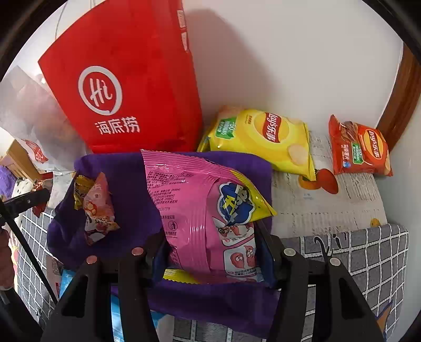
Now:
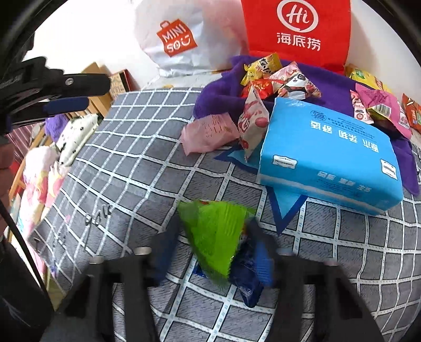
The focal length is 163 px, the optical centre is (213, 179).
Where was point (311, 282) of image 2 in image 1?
on the gripper
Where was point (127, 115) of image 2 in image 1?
[30, 230]
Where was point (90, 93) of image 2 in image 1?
moved
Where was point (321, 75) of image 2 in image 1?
hidden
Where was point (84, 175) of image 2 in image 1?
[23, 281]
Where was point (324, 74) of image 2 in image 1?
hidden
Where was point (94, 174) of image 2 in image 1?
[27, 283]
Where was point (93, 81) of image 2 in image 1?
moved
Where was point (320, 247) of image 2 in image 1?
out of view
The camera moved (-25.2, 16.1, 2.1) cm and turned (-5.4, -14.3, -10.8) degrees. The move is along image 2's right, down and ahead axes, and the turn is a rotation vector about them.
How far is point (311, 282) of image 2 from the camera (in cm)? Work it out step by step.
Match in image 1: it moves with the camera, so can't triangulate
Depth by eye: about 5.8 cm
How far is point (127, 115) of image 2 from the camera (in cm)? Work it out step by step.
Match in image 1: (30, 230)
Lens distortion: too large to triangulate
Depth by eye: about 29.2 cm
